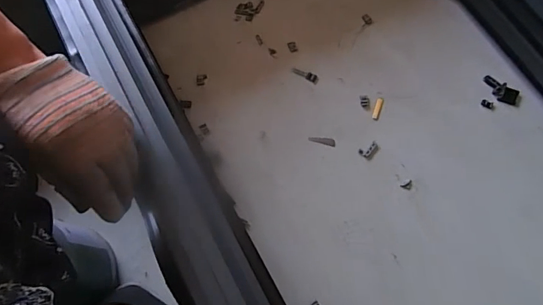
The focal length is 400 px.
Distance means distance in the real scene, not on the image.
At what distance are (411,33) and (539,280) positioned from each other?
0.417 metres

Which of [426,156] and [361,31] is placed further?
[361,31]

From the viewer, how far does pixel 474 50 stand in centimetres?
65.1

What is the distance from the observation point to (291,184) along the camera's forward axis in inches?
23.42

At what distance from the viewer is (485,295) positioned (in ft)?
1.767

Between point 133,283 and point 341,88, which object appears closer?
point 133,283

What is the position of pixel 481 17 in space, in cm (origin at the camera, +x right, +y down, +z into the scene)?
(35.7, -22.9, 66.5)

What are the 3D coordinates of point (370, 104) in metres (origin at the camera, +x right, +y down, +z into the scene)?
(0.157, -0.075, 0.627)

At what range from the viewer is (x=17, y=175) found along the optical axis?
0.884 feet

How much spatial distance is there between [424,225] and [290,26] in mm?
383

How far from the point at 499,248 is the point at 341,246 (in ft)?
0.723

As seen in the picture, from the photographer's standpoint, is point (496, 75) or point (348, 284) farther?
point (496, 75)

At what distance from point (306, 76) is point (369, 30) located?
13.8cm

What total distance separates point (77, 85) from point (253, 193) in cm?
31.9

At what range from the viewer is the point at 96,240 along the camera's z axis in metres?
0.549

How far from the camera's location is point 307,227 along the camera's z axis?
1.891 feet

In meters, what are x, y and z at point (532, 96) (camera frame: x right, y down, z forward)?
(0.412, -0.089, 0.619)

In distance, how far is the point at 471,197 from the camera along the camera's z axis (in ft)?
1.893

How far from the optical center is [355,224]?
579 mm

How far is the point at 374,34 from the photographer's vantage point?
0.663 metres

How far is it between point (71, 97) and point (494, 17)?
64.4 centimetres
